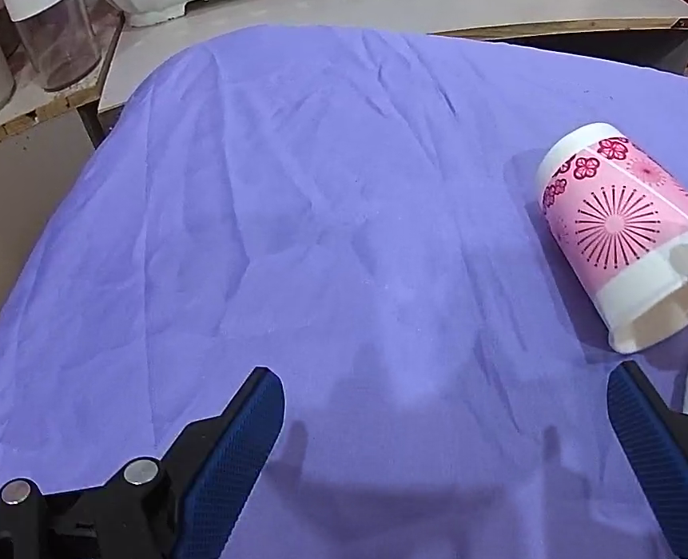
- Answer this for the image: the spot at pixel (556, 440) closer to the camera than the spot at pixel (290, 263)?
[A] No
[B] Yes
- [B] Yes
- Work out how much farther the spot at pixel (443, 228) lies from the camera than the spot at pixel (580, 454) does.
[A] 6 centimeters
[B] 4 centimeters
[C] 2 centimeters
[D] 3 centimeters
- [A] 6 centimeters
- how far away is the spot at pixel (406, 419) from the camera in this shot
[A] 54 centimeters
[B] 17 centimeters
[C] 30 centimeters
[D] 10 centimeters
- [B] 17 centimeters
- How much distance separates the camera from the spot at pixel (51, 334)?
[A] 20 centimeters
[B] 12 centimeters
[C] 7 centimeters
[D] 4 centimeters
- [A] 20 centimeters
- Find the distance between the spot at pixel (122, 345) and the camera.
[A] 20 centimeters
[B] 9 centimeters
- [A] 20 centimeters
